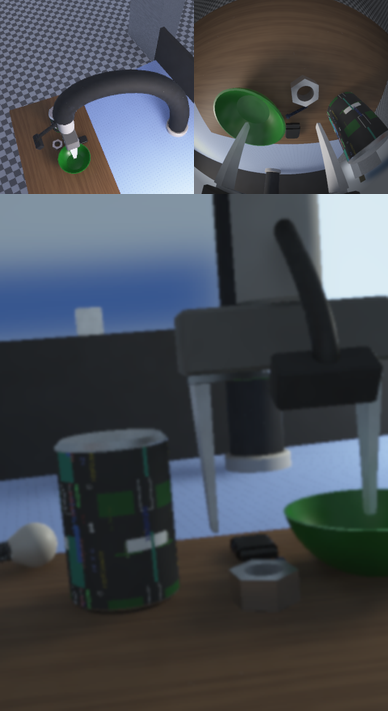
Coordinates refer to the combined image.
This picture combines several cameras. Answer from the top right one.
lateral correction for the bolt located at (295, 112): right
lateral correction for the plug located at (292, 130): right
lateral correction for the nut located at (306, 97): right
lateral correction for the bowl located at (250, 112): left
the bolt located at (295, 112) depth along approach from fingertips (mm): 29
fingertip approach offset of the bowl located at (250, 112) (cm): 3.2
